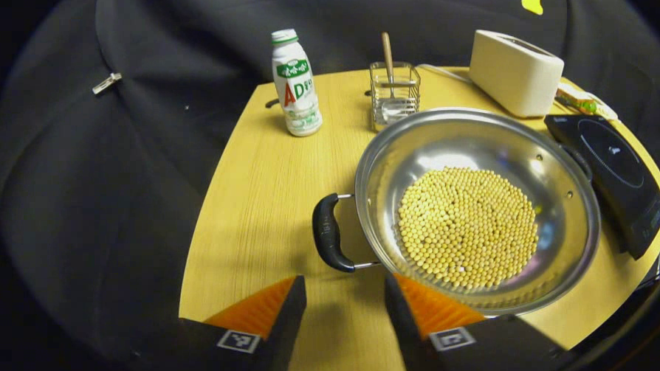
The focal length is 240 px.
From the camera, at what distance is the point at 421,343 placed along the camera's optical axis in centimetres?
6.9

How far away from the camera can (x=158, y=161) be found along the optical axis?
0.57 m

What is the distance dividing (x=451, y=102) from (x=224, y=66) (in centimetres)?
59.3

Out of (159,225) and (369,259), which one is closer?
(369,259)

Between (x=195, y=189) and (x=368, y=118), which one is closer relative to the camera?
(x=368, y=118)

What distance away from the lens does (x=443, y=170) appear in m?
0.27

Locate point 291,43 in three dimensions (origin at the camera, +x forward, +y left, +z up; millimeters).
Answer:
(269, 57, 222)

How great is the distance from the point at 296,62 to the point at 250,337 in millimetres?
339

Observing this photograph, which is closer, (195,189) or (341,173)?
(341,173)

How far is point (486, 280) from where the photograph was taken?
170mm

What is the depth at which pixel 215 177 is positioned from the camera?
13.23 inches

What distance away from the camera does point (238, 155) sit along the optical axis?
0.37 meters

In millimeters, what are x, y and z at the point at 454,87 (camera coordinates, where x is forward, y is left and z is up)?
(468, -300, 266)

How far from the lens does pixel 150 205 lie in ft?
1.82

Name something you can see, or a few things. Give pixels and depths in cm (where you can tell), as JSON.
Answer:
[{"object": "white toaster", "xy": [516, 72], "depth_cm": 29.7}, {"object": "wooden table", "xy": [261, 196], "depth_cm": 30.0}, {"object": "sandwich", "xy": [582, 100]}, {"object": "black induction cooktop", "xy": [608, 167]}, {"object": "wire basket", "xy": [394, 96]}, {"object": "white bottle", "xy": [294, 85], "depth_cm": 30.7}]

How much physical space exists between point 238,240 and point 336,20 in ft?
2.12

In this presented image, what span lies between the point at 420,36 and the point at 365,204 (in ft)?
2.28

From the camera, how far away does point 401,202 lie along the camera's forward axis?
0.25m
